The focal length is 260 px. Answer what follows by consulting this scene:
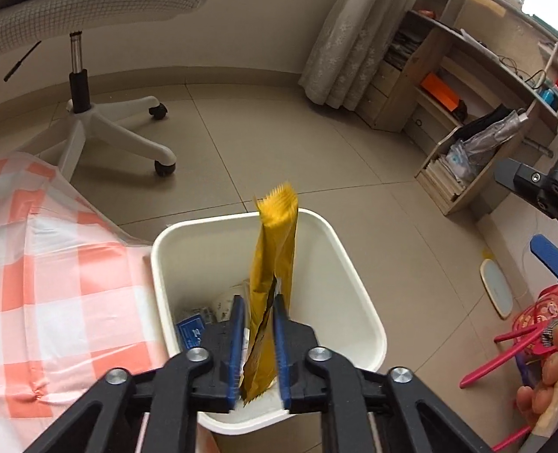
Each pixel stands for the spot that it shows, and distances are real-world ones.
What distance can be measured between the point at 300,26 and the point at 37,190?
129.7cm

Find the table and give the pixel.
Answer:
[16, 289]

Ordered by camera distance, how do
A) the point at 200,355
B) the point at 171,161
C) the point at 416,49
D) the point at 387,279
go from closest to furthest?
the point at 200,355
the point at 171,161
the point at 387,279
the point at 416,49

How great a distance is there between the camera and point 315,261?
36.7 centimetres

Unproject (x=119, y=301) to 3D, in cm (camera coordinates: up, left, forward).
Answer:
(-6.9, 14.9, 20.7)

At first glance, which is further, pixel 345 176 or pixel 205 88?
pixel 205 88

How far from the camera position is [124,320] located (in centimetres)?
19.9

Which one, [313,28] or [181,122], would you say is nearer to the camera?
[181,122]

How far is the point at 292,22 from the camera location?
3.250ft

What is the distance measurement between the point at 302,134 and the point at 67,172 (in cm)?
83.4

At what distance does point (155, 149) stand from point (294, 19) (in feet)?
3.217

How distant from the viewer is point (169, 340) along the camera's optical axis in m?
0.199

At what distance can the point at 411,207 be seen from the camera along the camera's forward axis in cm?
95.5

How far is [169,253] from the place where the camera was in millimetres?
275

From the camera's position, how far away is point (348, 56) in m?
0.972

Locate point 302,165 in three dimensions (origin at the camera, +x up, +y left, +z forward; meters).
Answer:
(0.205, -0.082, 0.875)

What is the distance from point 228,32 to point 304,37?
39.3 centimetres

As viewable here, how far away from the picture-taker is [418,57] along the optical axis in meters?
0.966
